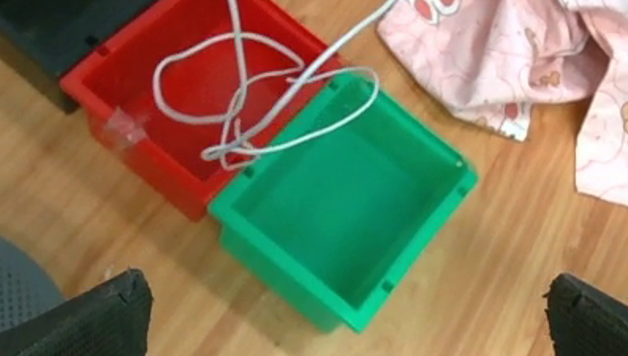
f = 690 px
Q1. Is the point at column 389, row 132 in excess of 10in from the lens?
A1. yes

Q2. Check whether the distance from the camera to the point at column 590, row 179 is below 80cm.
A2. yes

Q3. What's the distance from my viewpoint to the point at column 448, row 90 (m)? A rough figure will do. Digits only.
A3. 0.56

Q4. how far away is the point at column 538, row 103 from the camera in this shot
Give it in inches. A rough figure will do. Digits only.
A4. 24

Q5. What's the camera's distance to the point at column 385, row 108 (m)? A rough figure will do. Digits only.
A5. 0.51

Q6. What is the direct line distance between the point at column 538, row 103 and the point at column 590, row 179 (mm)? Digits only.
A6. 81

